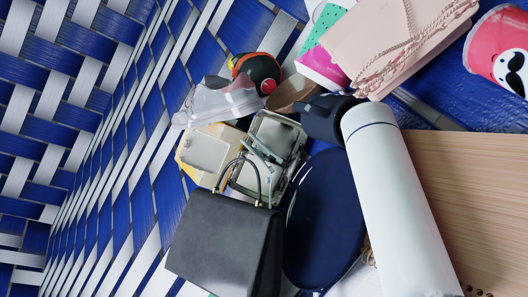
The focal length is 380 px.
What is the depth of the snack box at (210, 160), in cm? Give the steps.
Edge pixels: (237, 128), (196, 184)
Real span ~ 16.2 cm
Span in pixels = sqrt((237 - 196)**2 + (184 - 128)**2) = 69 px
Depth = focal length * real span / span in pixels = 380 * 16.2 / 69 = 89.2 cm
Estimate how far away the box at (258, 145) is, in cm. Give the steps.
Edge pixels: (182, 134), (296, 169)
Real span ~ 20.8 cm
Span in pixels = sqrt((296 - 182)**2 + (169 - 134)**2) = 119 px
Depth = focal length * real span / span in pixels = 380 * 20.8 / 119 = 66.4 cm
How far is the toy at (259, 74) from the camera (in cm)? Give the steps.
Edge pixels: (229, 68), (281, 68)
Real span ~ 10.4 cm
Span in pixels = 281 - 229 = 52 px
Depth = focal length * real span / span in pixels = 380 * 10.4 / 52 = 76.0 cm
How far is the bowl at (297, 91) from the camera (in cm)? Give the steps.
Edge pixels: (270, 111), (309, 78)
Real span ~ 8.7 cm
Span in pixels = sqrt((309 - 270)**2 + (111 - 78)**2) = 51 px
Depth = focal length * real span / span in pixels = 380 * 8.7 / 51 = 64.8 cm
